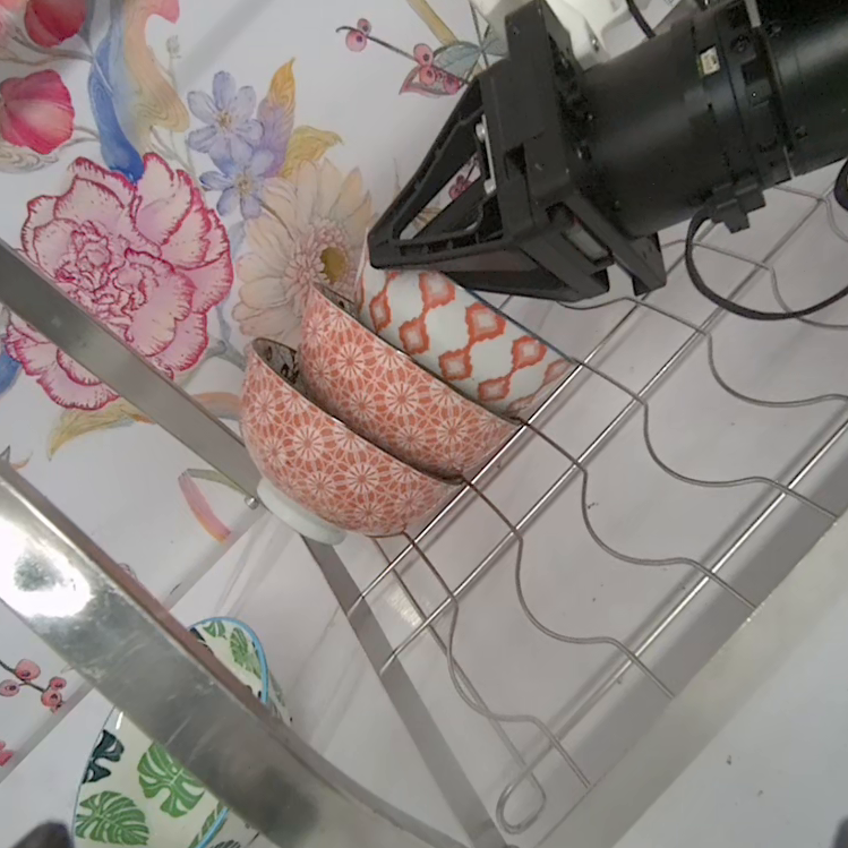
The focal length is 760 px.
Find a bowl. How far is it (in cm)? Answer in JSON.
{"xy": [401, 408], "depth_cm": 31.4}
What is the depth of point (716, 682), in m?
0.218
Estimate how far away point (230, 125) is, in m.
0.478
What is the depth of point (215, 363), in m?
0.530
